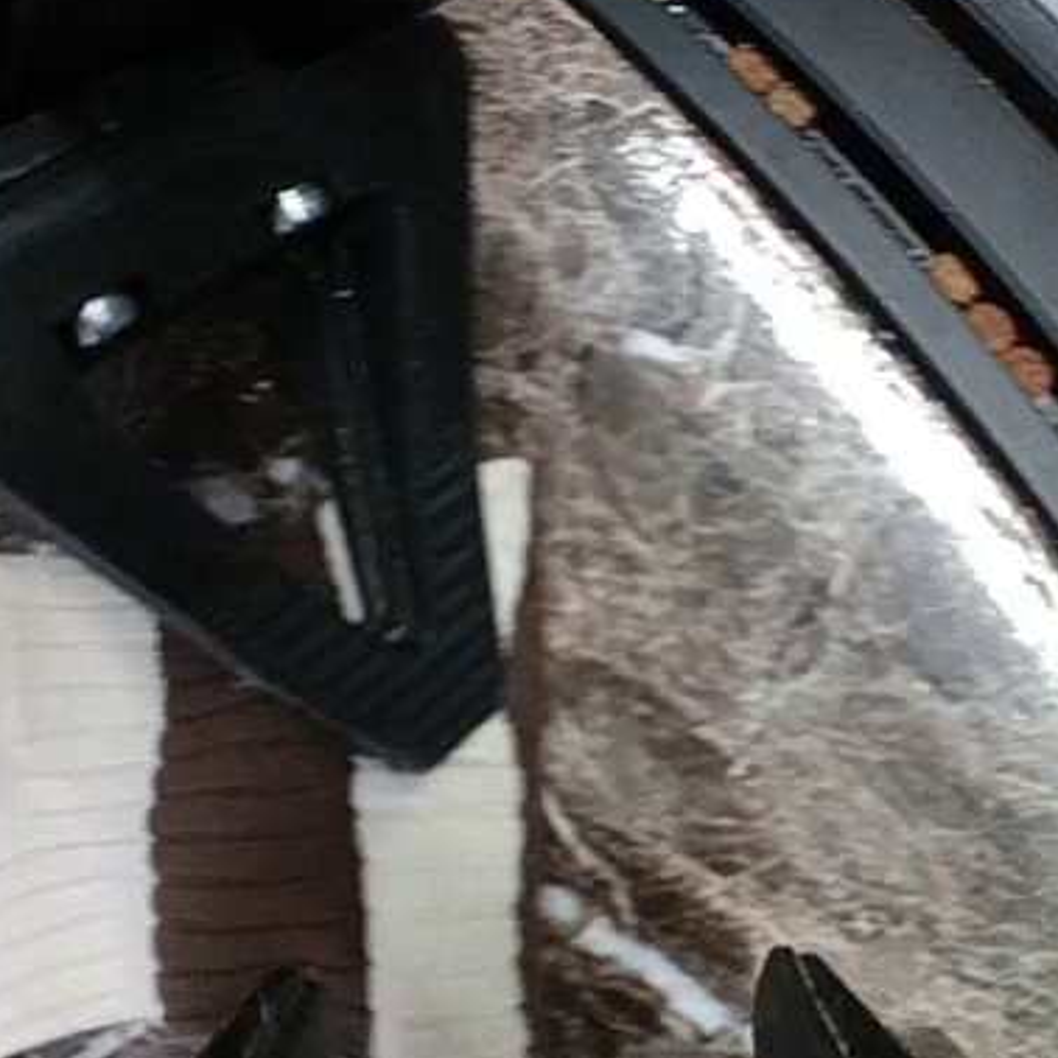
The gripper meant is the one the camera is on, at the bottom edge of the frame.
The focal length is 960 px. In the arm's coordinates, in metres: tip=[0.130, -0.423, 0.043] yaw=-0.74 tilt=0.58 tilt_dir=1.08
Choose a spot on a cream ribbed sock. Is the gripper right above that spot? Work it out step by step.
Cream ribbed sock: pixel (440, 832)
Going straight down, the gripper lands at: (582, 925)
Error right in the picture ≈ -0.016 m
Error up in the picture ≈ 0.015 m
Picture right, in the arm's axes = (cos(yaw), sin(yaw)) = (cos(-0.74), sin(-0.74)) = (0.738, -0.674)
Picture up, in the arm's axes = (-sin(yaw), cos(yaw)) = (0.674, 0.738)
Move = error right · picture right + error up · picture up = -0.016 · (0.738, -0.674) + 0.015 · (0.674, 0.738) = (-0.002, 0.022) m
Target = tip + move = (0.130, -0.423) + (-0.002, 0.022) = (0.128, -0.401) m
Distance to move = √((-0.002)² + 0.022²) = 0.022 m
Lined up (within 0.02 m)? 0.022 ≥ 0.02, so no
